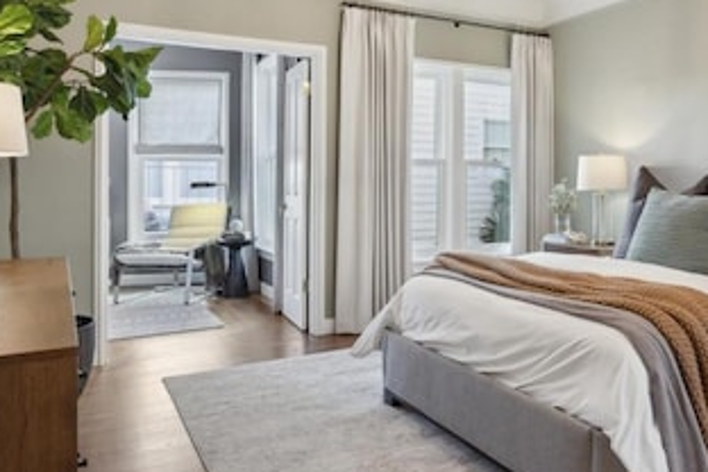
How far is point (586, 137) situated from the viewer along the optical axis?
16.7 feet

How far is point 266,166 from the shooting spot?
6782mm

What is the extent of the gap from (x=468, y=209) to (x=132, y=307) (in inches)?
123

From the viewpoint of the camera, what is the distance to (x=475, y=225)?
18.4 feet

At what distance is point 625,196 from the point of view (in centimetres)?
476

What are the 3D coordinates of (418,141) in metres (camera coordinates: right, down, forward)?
(0.56, -0.80, 5.36)

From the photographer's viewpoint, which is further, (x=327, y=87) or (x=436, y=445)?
(x=327, y=87)

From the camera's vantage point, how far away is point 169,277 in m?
7.48

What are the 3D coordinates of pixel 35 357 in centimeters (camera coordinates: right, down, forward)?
(-53, 20, 122)

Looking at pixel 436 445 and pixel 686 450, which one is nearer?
pixel 686 450

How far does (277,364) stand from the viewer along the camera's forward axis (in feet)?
13.9

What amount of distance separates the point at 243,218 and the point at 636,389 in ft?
20.2

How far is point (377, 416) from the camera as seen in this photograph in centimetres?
328

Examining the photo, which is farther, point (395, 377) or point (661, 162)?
point (661, 162)

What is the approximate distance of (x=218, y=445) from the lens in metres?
3.05

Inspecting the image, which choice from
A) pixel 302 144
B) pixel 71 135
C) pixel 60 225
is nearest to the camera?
pixel 71 135

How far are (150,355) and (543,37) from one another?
13.1ft

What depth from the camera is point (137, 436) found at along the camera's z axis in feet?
10.7

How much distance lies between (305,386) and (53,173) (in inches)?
80.9

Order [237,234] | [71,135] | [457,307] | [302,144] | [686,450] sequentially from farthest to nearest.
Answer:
[237,234]
[302,144]
[71,135]
[457,307]
[686,450]

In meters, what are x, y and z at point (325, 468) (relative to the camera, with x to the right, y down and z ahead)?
(-0.09, 0.93, 2.76)

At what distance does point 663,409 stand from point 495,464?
958mm

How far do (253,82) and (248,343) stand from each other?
11.6 feet
